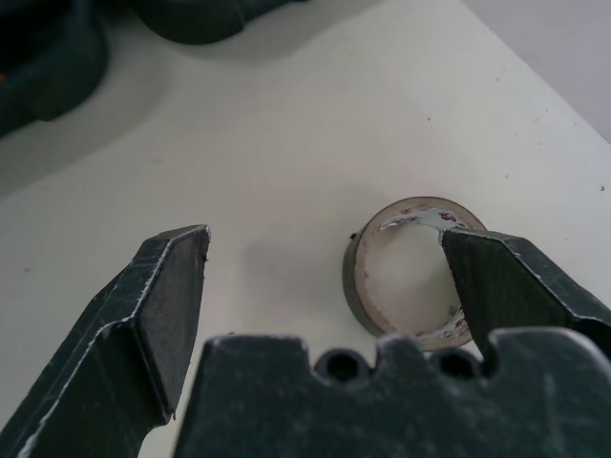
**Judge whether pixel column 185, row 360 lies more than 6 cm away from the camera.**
yes

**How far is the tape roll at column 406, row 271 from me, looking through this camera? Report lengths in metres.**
around 0.138 m

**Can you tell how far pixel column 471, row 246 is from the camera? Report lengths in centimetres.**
around 9.1 cm

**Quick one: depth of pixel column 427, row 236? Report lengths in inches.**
around 5.6 in

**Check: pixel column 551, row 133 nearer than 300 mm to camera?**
yes

